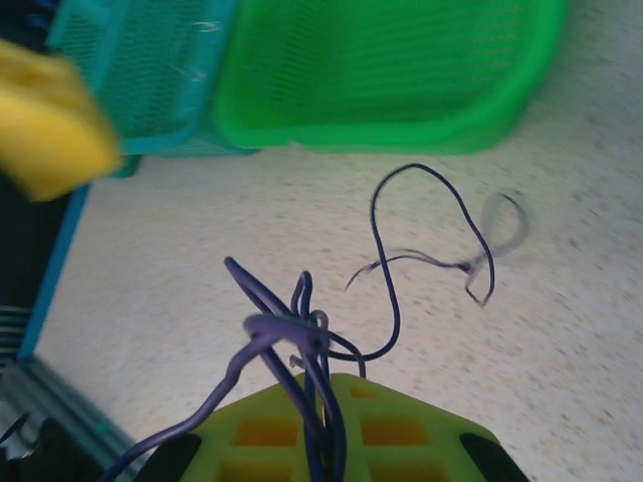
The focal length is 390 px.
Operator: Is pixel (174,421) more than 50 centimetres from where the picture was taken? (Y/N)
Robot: N
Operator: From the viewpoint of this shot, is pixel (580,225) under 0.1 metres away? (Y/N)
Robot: N
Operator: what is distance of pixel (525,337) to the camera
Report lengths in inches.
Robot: 9.8 inches
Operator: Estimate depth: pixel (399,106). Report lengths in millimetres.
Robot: 343 millimetres
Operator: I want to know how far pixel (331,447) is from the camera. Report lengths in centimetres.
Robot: 6.3 centimetres
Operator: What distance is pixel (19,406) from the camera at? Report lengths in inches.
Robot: 24.5 inches
